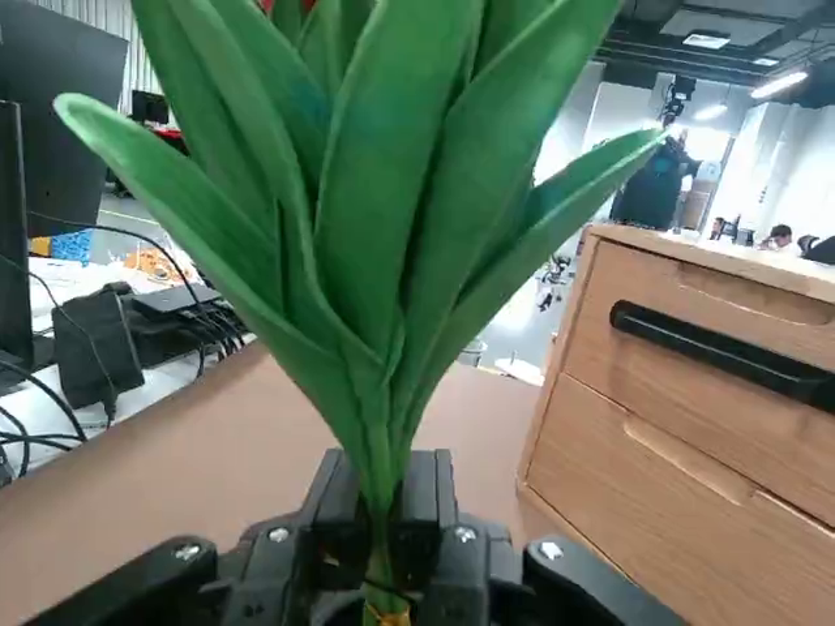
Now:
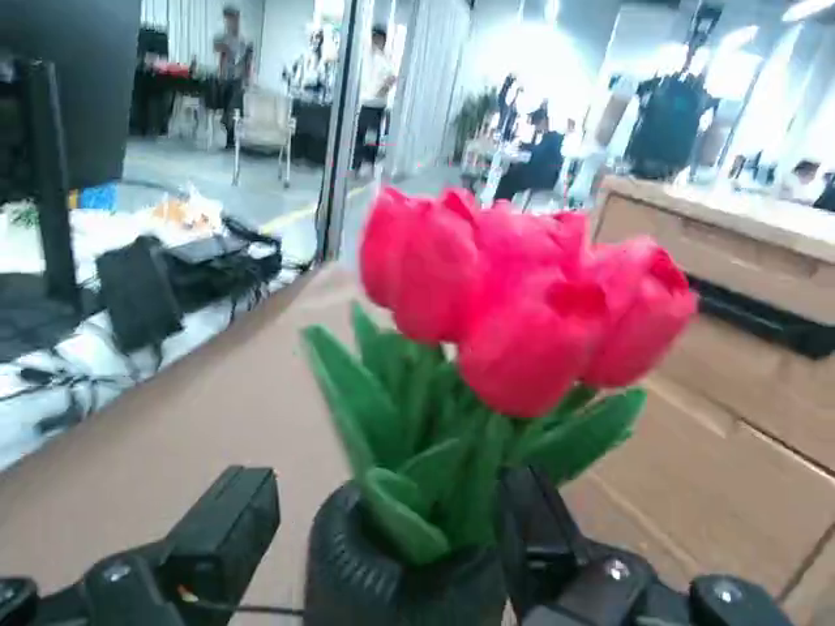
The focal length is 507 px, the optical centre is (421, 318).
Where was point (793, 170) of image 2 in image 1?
[770, 234]
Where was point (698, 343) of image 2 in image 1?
[702, 397]
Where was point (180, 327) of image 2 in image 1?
[140, 381]
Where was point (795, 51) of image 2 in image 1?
[762, 126]
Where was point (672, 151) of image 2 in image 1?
[655, 214]
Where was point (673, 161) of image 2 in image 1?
[657, 224]
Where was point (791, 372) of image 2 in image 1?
[812, 431]
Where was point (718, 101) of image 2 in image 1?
[697, 166]
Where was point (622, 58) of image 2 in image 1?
[602, 130]
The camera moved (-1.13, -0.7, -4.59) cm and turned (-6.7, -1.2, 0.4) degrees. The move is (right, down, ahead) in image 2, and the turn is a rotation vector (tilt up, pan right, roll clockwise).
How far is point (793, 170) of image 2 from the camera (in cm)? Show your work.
In image 1: (770, 234)
Lens distortion: small
Without the rotation = (770, 234) rotated by (6.7, 1.2, -0.4) degrees = (795, 167)
Disparity in y = 167 − 170 = -3 px, too small to triangulate
Estimated depth ≈ 566.0 cm
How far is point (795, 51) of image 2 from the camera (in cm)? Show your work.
In image 1: (762, 126)
Lens distortion: small
Without the rotation = (762, 126) rotated by (6.7, 1.2, -0.4) degrees = (795, 49)
Disparity in y = 49 − 51 = -2 px, too small to triangulate
Estimated depth ≈ 539.7 cm
